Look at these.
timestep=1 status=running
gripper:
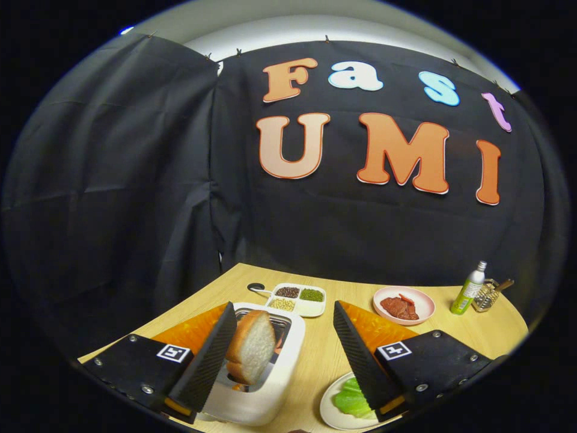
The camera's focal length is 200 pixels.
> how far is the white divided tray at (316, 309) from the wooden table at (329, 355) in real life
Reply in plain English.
The estimated distance from the white divided tray at (316, 309) to the wooden table at (329, 355) is 16.5 centimeters.
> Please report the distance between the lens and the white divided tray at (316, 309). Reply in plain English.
From the look of it, the white divided tray at (316, 309) is 45.8 centimeters from the camera.
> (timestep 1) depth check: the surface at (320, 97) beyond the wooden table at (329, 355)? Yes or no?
Yes
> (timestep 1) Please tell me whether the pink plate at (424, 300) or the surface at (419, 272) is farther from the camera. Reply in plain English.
Given the pink plate at (424, 300) and the surface at (419, 272), the farther one from the lens is the surface at (419, 272).
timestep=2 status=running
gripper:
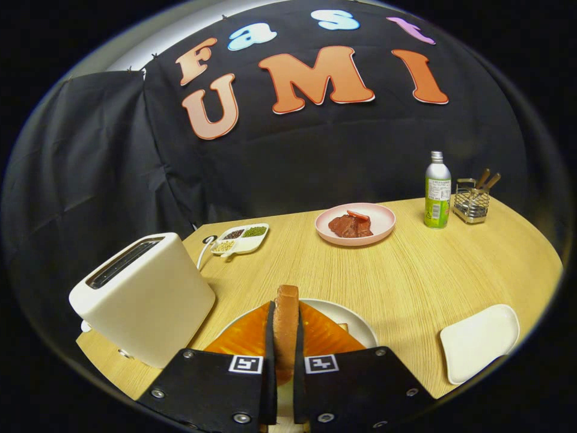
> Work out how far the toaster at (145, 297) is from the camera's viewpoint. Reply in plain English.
The range from the camera to the toaster at (145, 297) is 16.6 centimeters.
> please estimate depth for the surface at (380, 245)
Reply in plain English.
The camera is separated from the surface at (380, 245) by 39.1 centimeters.
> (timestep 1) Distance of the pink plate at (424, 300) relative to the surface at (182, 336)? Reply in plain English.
The distance separating the surface at (182, 336) and the pink plate at (424, 300) is roughly 64.9 centimeters.
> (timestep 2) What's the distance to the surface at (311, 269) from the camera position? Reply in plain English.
Looking through the camera, the surface at (311, 269) is about 36.9 centimeters away.
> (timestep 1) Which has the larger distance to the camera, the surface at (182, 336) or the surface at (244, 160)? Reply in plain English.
Ranking the surface at (182, 336) and the surface at (244, 160) by depth, the farther comes out as the surface at (244, 160).
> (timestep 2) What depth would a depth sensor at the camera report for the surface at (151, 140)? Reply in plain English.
From the lens, the surface at (151, 140) is about 75.7 centimeters away.
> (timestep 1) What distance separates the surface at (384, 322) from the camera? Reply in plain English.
The distance from the camera to the surface at (384, 322) is 9.6 centimeters.
